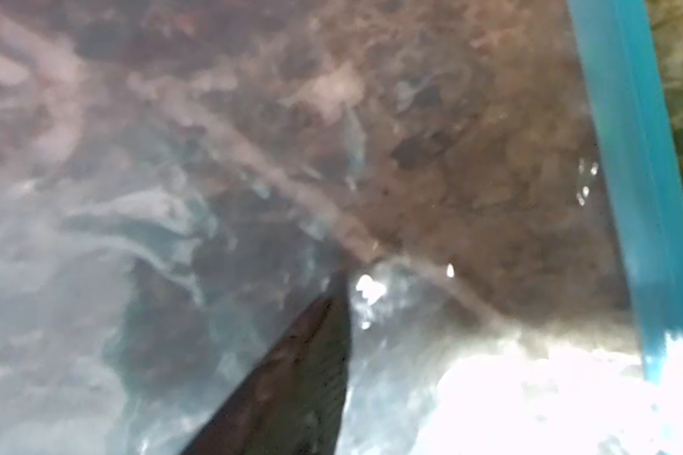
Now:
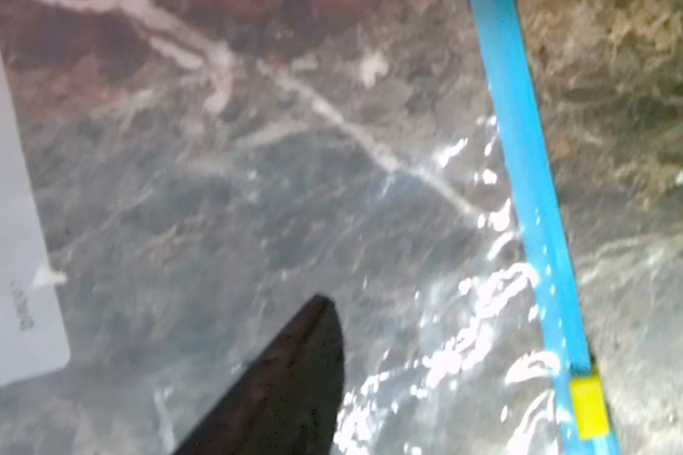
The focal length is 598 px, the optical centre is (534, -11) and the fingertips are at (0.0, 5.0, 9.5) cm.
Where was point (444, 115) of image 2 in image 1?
[460, 170]
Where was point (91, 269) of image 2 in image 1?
out of view
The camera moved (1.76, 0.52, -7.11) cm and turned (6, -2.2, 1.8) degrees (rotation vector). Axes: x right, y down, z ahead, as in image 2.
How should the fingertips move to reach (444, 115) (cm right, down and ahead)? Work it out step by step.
Match in image 1: (460, 170)
Lens distortion: small
Without the rotation = (460, 170) rotated by (-6, 2.2, -1.8) degrees = (488, 242)
Parallax in y = 242 - 115 = 127 px
Pixels from centre = 242 - (-11) = 253 px
Depth = (focal length * move down - pixels from centre * move ahead) / parallax = (598 * 0.52 - 253 * (-7.11)) / 127 = (310.96 - (-1798.83)) / 127 = 2109.79 / 127 = 16.6 cm
Right of the camera ~ -2.5 cm
Down from the camera ~ 3.3 cm
From the fingertips = (right, down, depth) - fingertips = (-2.5, 3.3, 16.6) - (0.0, 5.0, 9.5) = (-2.5, -1.7, 7.1) cm
Would the fingertips close on that exact spot? no
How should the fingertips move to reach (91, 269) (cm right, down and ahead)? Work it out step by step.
Match in image 1: out of view, so can't triangulate
Depth by eye ~ 16.1 cm
Right of the camera ~ -11.9 cm
Down from the camera ~ 7.1 cm
From the fingertips = (right, down, depth) - fingertips = (-11.9, 7.1, 16.1) - (0.0, 5.0, 9.5) = (-11.9, 2.1, 6.6) cm
Would the fingertips close on that exact spot? no
